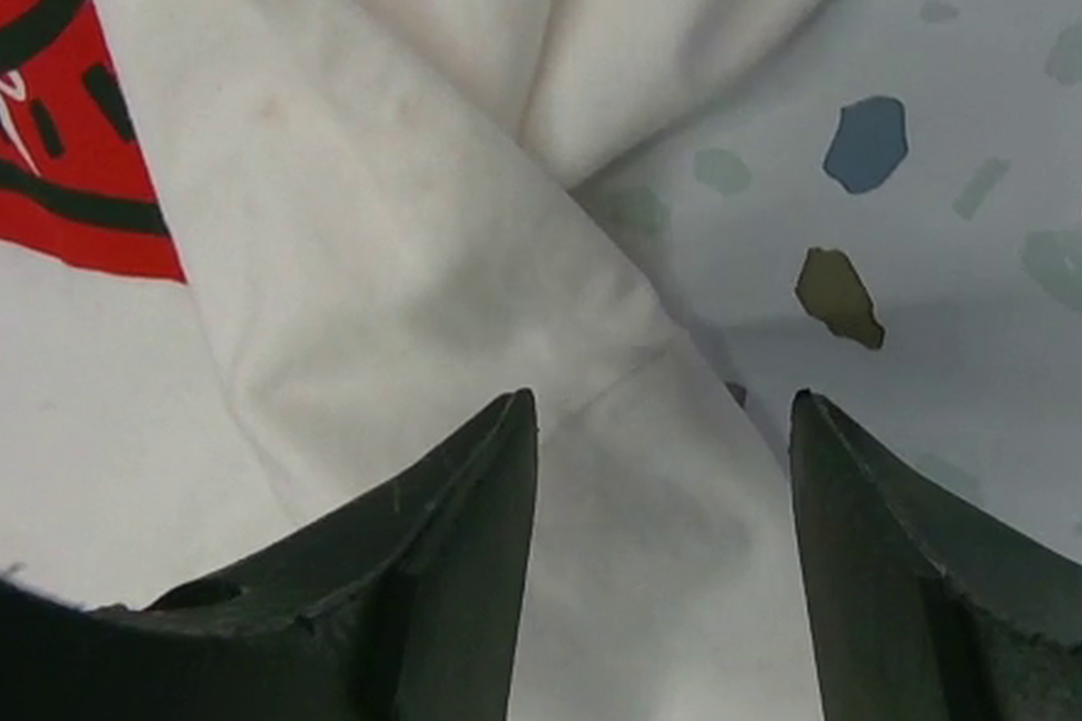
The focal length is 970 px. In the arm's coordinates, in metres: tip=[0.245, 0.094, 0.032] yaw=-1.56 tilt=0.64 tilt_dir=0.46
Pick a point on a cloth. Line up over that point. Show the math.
Cloth: pixel (271, 3)
Spot straight below the gripper: (700, 368)
Error right in the picture ≈ -0.052 m
Error up in the picture ≈ 0.062 m
Picture right, in the arm's axes = (cos(yaw), sin(yaw)) = (cos(-1.56), sin(-1.56)) = (0.011, -1.000)
Picture up, in the arm's axes = (-sin(yaw), cos(yaw)) = (1.000, 0.011)
Move = error right × picture right + error up × picture up = -0.052 × (0.011, -1.000) + 0.062 × (1.000, 0.011) = (0.061, 0.053) m
Goal = tip + move = (0.245, 0.094) + (0.061, 0.053) = (0.306, 0.147) m
Length of the move = √(0.061² + 0.053²) = 0.081 m
Lined up before moving (within 0.02 m)? 0.081 ≥ 0.02, so no
